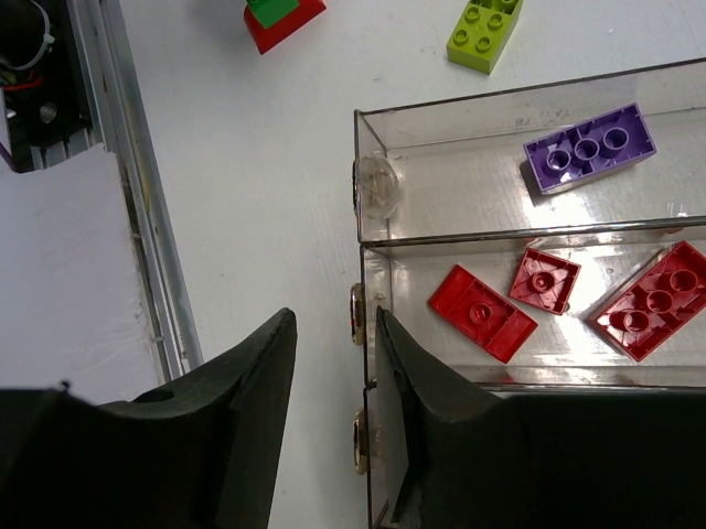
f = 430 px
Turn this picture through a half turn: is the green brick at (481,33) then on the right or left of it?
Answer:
left
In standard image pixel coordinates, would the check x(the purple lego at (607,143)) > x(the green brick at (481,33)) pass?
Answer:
yes
